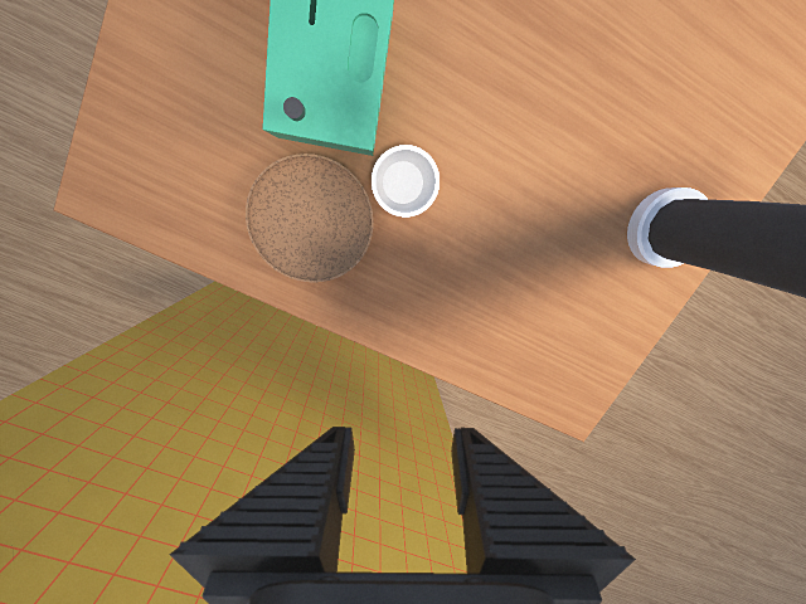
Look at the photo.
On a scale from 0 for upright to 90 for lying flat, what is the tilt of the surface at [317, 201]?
90°

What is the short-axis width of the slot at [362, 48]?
2.2 cm

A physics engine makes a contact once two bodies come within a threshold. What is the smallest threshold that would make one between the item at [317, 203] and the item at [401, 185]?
1.1 cm

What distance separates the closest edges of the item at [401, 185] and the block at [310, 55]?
0.8 cm

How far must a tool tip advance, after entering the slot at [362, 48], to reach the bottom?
0.5 cm

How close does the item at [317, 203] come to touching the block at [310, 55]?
1.0 cm

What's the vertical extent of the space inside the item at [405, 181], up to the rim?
3.9 cm

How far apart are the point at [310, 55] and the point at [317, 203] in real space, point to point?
13.3 cm

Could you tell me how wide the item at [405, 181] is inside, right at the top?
5.8 cm

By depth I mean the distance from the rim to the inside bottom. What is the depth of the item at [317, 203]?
1.3 cm

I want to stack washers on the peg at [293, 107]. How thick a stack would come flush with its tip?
1.3 cm

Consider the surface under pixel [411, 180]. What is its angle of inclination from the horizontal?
0°

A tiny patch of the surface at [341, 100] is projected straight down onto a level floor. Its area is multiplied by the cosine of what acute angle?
0°

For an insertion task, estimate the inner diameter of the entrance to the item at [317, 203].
12.9 cm

